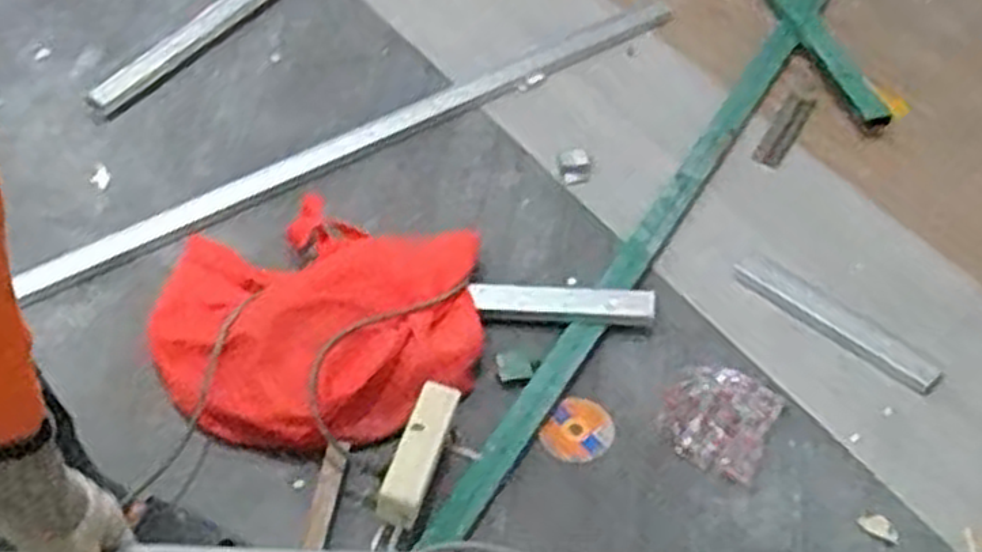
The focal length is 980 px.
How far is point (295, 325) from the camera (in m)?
1.125
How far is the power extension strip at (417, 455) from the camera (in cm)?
104.2
